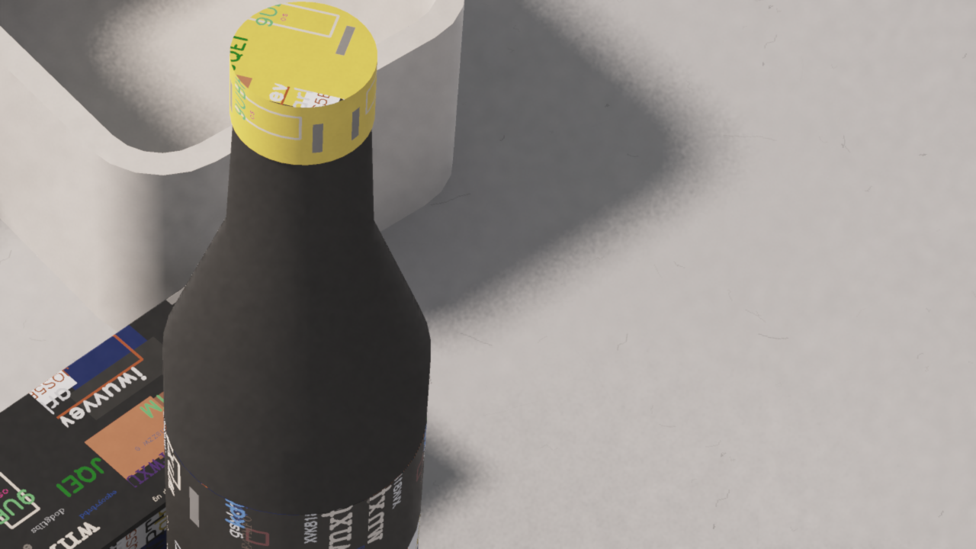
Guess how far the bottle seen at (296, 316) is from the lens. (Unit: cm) 72.3cm.
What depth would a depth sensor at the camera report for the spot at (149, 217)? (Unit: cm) 89.6cm.
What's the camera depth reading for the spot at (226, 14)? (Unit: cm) 101.5cm.
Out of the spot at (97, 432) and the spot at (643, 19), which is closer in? The spot at (97, 432).
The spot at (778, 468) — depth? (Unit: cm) 91.9cm.
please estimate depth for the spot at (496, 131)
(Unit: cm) 99.4cm.
